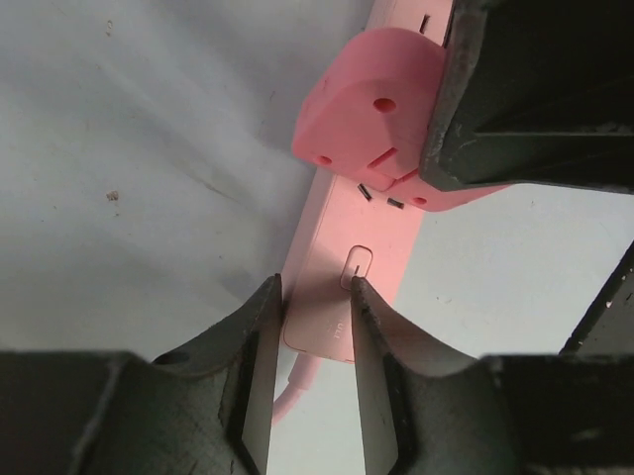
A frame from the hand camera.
Prompt: Is the camera more than 2 inches away from the surface at (359,66)? Reply YES or NO.
Response: YES.

Prompt: what is distance of the surface at (521,268) to the camera
I need it in inches. Round it.
Response: 9

Prompt: What's the range from the camera to the surface at (441,338)? I need it in inches. Round it.
Response: 8

Prompt: Find the distance between the surface at (124,94) and the camera. I need it in inches. Round it.
Response: 6

Prompt: What's the distance to the surface at (336,331) from the camera position? I need it in inches. Round it.
Response: 6

Prompt: How far back from the lens is the surface at (95,101)? I need it in inches. Round it.
Response: 5

